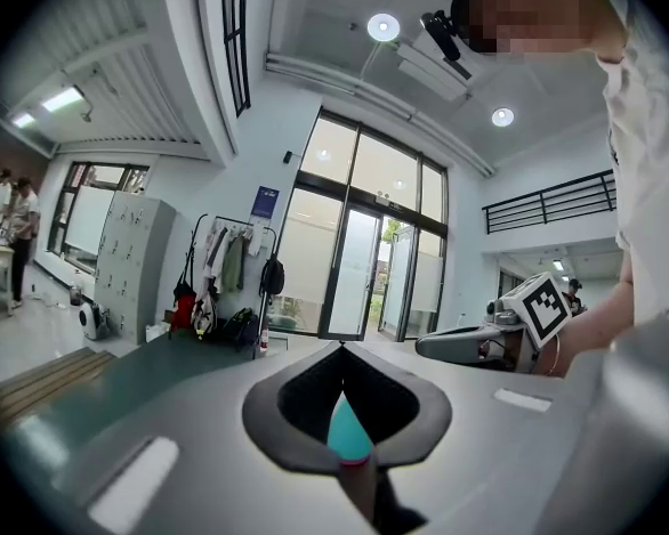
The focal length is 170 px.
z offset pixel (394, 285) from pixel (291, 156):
3.8 feet
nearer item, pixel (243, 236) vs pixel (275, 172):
pixel (243, 236)
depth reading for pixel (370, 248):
9.8 feet
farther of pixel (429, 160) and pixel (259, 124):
pixel (429, 160)
